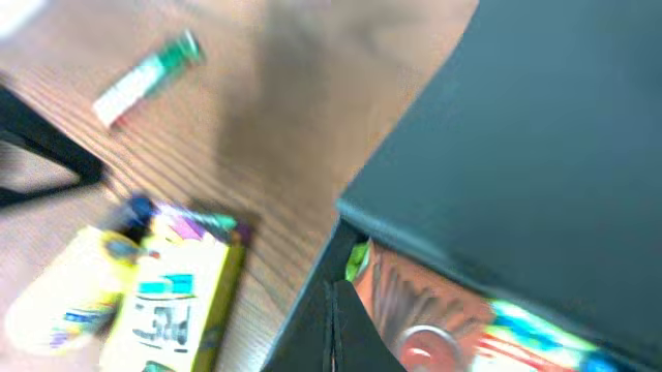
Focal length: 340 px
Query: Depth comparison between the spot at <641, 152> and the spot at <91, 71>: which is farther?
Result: spot at <91, 71>
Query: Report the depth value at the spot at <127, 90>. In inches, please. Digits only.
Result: 15.2
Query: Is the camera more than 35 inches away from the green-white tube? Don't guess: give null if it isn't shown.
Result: No.
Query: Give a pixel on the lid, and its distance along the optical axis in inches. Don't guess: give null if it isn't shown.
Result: <538, 145>, 7.5 inches
